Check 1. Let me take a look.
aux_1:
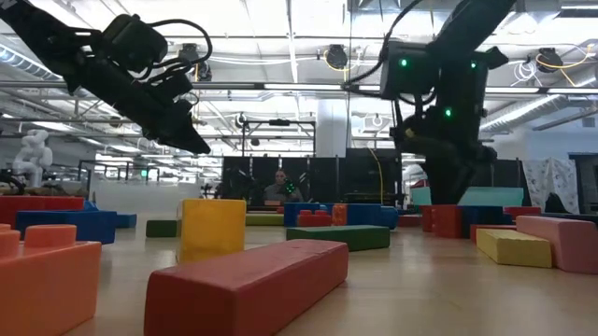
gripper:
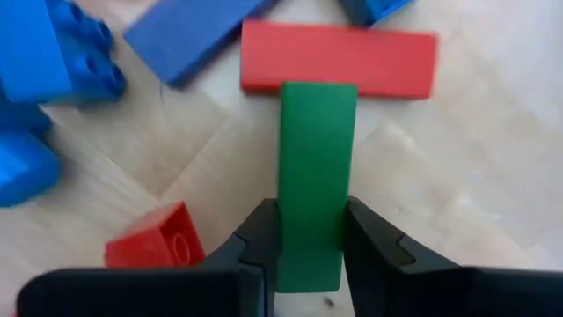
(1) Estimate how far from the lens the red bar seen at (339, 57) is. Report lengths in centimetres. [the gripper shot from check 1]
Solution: 10
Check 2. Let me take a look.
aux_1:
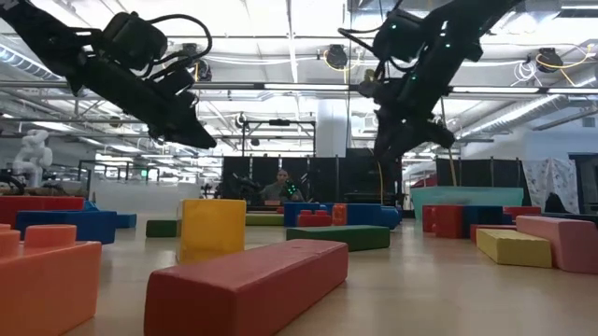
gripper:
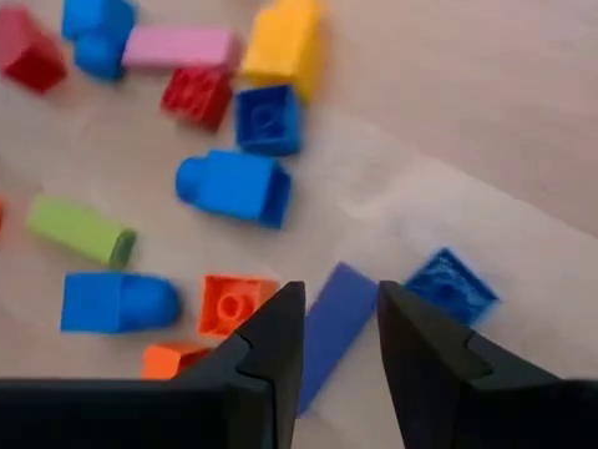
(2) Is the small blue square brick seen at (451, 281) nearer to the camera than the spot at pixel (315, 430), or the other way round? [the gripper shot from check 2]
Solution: small blue square brick seen at (451, 281)
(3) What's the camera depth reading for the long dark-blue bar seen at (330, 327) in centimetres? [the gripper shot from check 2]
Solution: 19
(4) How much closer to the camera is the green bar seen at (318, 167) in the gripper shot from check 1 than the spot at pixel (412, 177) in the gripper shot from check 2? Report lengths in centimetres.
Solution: 11
